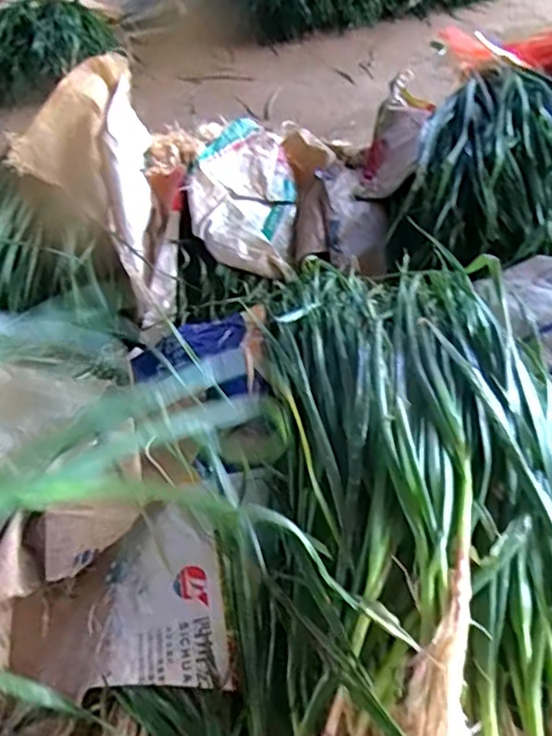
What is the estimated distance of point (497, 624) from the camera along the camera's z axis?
1.601ft

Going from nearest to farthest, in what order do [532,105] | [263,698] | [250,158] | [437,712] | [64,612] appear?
[437,712], [263,698], [64,612], [532,105], [250,158]

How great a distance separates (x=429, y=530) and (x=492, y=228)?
63.3cm

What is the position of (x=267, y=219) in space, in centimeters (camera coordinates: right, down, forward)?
(-1.7, -29.7, 120.6)

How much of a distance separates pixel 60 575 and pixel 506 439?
1.483ft

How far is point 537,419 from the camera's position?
0.576m

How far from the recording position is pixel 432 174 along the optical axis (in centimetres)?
103.7

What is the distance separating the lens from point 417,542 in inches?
19.71

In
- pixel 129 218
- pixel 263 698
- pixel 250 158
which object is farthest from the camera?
pixel 250 158

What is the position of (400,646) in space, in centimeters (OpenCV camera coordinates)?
(9.7, 21.6, 47.9)

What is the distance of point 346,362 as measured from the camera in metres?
0.670

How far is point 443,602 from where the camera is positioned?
18.55 inches

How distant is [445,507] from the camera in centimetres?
51.2

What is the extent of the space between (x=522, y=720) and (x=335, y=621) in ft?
0.511

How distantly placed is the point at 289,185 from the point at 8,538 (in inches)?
34.90

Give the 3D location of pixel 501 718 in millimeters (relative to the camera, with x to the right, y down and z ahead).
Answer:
(173, 269, 473)

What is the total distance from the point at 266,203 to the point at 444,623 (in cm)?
94.4

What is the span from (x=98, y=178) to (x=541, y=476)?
0.947 meters

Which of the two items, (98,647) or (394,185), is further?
(394,185)

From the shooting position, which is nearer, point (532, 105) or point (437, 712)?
point (437, 712)

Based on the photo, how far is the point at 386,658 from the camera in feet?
1.574

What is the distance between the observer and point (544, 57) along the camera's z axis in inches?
49.61

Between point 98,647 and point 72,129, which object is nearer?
point 98,647
